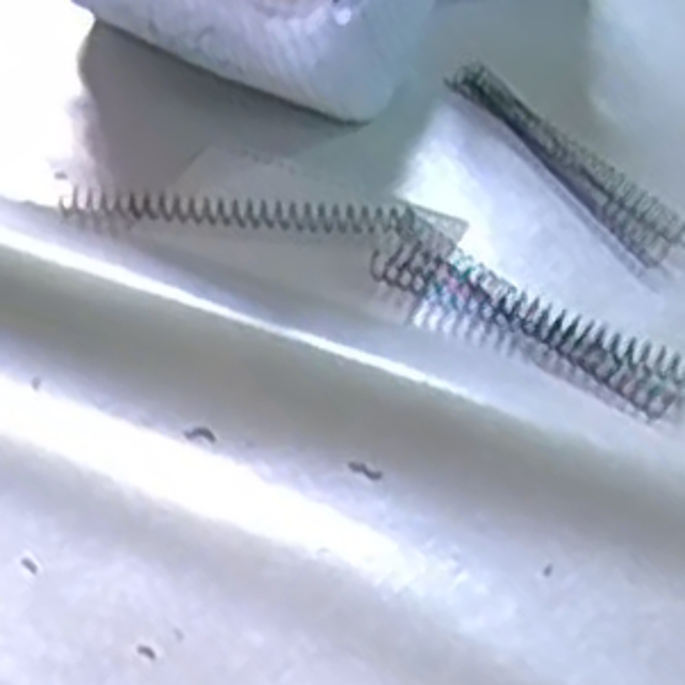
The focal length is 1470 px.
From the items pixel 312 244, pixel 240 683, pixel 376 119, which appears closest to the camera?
pixel 240 683

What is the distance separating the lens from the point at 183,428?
568 mm

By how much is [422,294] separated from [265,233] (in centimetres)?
7.4

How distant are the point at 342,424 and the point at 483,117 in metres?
0.22

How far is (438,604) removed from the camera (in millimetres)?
512

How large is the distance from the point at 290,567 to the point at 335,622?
28mm

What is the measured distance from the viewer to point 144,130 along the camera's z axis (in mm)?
692

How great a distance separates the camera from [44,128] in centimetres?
69.4

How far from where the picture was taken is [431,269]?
24.96 inches

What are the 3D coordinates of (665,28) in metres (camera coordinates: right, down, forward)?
(0.176, -0.171, 0.783)

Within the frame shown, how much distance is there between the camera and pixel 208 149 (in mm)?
686

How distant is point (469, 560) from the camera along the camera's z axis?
0.53 metres

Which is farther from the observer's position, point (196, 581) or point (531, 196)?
point (531, 196)

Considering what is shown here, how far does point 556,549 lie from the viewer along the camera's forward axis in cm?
52.9

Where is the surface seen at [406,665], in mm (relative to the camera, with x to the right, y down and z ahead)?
(21, 105, 495)

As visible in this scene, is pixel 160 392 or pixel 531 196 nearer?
pixel 160 392

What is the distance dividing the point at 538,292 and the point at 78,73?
25.8 cm

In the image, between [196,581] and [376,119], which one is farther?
[376,119]

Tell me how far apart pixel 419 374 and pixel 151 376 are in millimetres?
104

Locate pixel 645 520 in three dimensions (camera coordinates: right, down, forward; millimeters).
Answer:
(109, 64, 535)

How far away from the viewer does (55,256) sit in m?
0.61

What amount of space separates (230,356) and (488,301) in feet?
0.37

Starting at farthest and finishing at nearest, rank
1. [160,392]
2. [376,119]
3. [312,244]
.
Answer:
[376,119] > [312,244] > [160,392]
